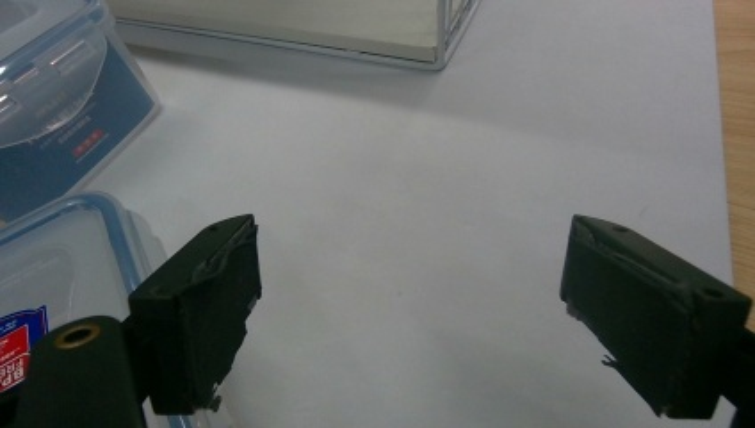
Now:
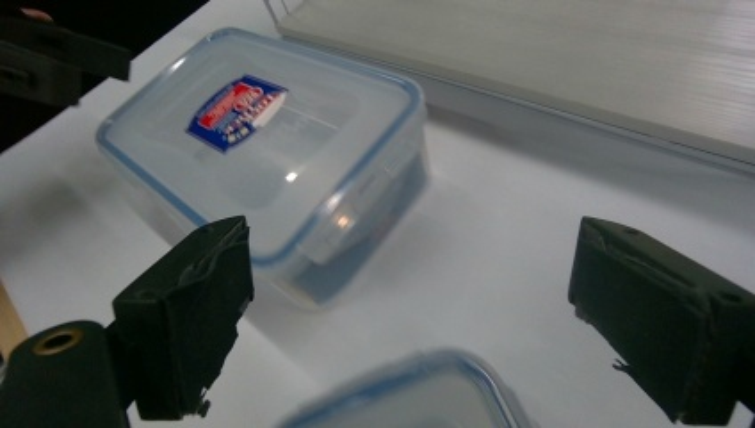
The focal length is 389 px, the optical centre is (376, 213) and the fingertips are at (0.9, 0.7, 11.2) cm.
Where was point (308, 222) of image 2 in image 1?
out of view
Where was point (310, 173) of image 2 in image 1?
out of view
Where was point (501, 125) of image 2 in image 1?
[230, 59]
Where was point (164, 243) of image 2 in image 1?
out of view
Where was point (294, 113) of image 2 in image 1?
out of view
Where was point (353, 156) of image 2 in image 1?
[10, 48]
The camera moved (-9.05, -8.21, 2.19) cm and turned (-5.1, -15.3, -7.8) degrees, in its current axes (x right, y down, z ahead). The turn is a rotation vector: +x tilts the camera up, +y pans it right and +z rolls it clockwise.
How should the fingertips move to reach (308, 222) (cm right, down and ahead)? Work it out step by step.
In image 1: out of view, so can't triangulate
Depth by eye ≈ 16.8 cm
Right of the camera = (x - centre x) * depth / focal length = (308 - 376) * 16.8 / 389 = -2.9 cm
Down from the camera = (y - centre y) * depth / focal length = (222 - 213) * 16.8 / 389 = 0.4 cm
Offset = (right, down, depth) - fingertips = (-2.9, 0.4, 16.8) - (0.9, 0.7, 11.2) = (-3.8, -0.3, 5.6) cm
Is that point where the fingertips would close? no
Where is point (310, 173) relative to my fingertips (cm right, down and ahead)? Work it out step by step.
In image 1: out of view, so can't triangulate
Depth by eye ≈ 18.1 cm
Right of the camera = (x - centre x) * depth / focal length = (310 - 376) * 18.1 / 389 = -3.1 cm
Down from the camera = (y - centre y) * depth / focal length = (173 - 213) * 18.1 / 389 = -1.9 cm
Offset = (right, down, depth) - fingertips = (-3.1, -1.9, 18.1) - (0.9, 0.7, 11.2) = (-4.0, -2.6, 6.9) cm
Is that point where the fingertips would close? no
